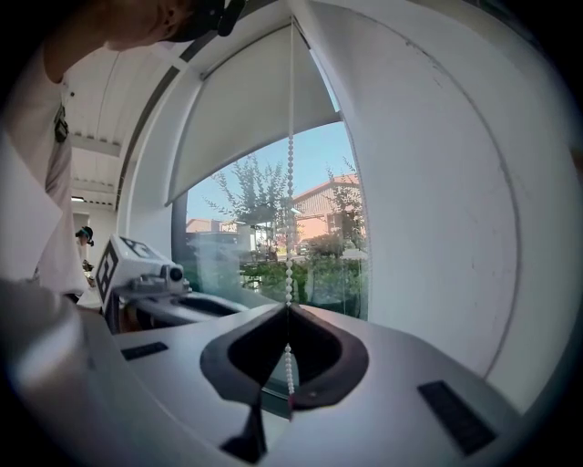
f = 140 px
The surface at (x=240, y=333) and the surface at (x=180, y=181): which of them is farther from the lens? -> surface at (x=180, y=181)
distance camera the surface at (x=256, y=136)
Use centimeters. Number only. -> 30.1
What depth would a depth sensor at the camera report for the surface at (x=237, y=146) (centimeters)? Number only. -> 32.6
